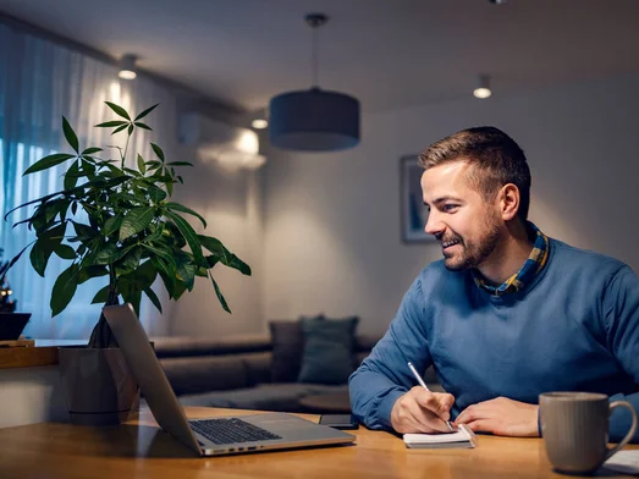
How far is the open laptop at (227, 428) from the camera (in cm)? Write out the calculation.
Edge pixels: (105, 305), (344, 444)
Real span ≈ 43.4 cm
Span in the image = √((344 − 105)² + (444 − 305)²) = 276 px
Focal length ≈ 700 px
Depth = focal length × real span ÷ span in the image = 700 × 43.4 ÷ 276 = 110.1 cm
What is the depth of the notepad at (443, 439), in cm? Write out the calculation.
Edge pixels: (402, 437), (473, 436)
Real span ≈ 11.1 cm
Span in the image = √((473 − 402)² + (437 − 436)²) = 71 px
Depth = focal length × real span ÷ span in the image = 700 × 11.1 ÷ 71 = 109.4 cm
